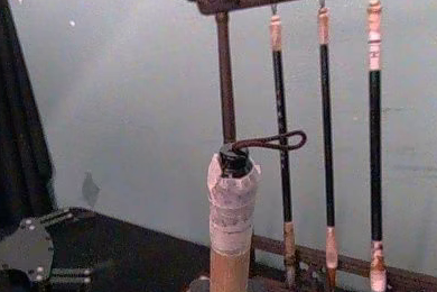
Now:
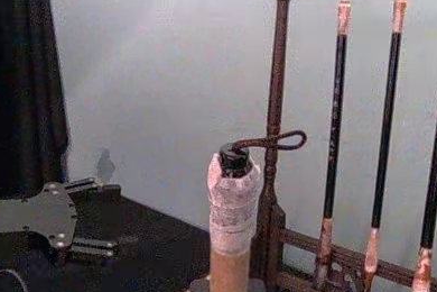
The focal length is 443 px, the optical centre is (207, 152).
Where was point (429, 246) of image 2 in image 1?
[379, 238]
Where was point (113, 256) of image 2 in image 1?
[91, 282]
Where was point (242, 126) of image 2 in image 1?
[208, 139]
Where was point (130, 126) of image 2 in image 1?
[108, 148]
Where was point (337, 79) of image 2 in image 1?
[278, 91]
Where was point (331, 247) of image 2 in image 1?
[295, 248]
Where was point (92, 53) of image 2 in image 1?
[63, 81]
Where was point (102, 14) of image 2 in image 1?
[68, 43]
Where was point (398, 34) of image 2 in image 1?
[325, 46]
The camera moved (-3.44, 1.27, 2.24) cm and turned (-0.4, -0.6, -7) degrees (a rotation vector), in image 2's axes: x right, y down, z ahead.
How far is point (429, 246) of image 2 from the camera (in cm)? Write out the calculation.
Same point in image 1: (379, 238)
Lens distortion: small
Corrected for the turn = (379, 238) rotated by (0.4, 0.6, 7) degrees = (372, 256)
Parallax in x = 372 − 429 = -57 px
Pixels from centre = 372 − 207 = 165 px
Depth = (focal length × move right − pixels from centre × move ahead) ÷ parallax = (443 × (-3.44) − 165 × 2.24) ÷ (-57) = (-1523.92 − 369.6) ÷ (-57) = -1893.52 ÷ (-57) = 33.2 cm
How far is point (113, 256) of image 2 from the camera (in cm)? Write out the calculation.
Same point in image 1: (91, 282)
Lens distortion: small
Corrected for the turn = (91, 282) rotated by (0.4, 0.6, 7) degrees = (81, 264)
Parallax in x = 81 − 113 = -32 px
Pixels from centre = 81 − 207 = -126 px
Depth = (focal length × move right − pixels from centre × move ahead) ÷ parallax = (443 × (-3.44) − (-126) × 2.24) ÷ (-32) = (-1523.92 − (-282.24)) ÷ (-32) = -1241.68 ÷ (-32) = 38.8 cm
